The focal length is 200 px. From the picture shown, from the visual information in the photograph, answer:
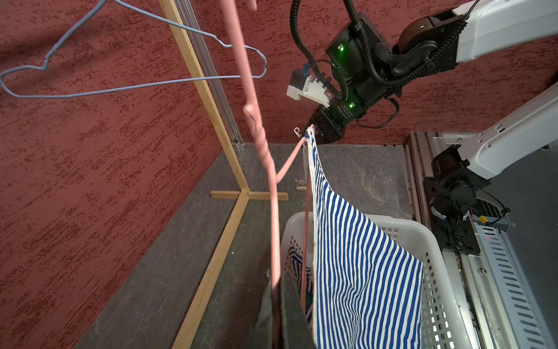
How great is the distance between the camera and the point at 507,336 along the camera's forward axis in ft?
1.010

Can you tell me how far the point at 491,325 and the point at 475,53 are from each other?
397 mm

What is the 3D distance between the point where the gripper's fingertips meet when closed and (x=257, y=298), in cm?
39.3

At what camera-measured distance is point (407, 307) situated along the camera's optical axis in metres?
0.241

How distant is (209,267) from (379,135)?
27.35 inches

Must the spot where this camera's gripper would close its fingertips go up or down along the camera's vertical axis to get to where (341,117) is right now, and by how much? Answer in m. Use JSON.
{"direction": "up", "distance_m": 0.148}

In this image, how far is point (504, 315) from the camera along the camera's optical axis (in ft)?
1.064

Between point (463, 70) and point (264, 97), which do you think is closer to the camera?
point (463, 70)

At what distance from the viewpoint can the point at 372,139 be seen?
0.753 meters

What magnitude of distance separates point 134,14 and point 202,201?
1.749ft

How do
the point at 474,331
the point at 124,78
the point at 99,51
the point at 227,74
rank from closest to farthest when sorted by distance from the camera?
the point at 474,331 < the point at 99,51 < the point at 124,78 < the point at 227,74

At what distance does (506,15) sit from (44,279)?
86.3 cm

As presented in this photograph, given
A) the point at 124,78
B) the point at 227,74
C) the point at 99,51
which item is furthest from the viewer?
the point at 227,74

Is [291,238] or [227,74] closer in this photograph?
[291,238]

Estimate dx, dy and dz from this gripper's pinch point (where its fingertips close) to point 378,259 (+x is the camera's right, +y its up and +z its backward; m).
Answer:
(0.128, -0.051, -0.150)

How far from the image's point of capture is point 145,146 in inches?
22.66

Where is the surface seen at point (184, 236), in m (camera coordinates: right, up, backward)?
(-0.279, -0.179, -0.592)

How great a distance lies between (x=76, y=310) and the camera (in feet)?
1.503

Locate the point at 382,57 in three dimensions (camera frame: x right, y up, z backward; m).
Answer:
(0.158, 0.161, -0.291)

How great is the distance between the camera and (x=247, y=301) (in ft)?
1.401

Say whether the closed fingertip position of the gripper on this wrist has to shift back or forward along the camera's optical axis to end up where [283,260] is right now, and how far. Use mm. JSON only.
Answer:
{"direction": "forward", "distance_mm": 274}

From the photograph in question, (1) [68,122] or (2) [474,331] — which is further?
(1) [68,122]

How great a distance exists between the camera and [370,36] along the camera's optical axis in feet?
0.934

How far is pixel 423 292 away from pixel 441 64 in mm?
333

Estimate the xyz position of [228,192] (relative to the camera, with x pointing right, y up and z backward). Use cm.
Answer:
(-16.2, -6.0, -65.4)

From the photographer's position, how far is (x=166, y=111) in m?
0.630

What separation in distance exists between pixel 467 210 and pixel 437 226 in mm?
62
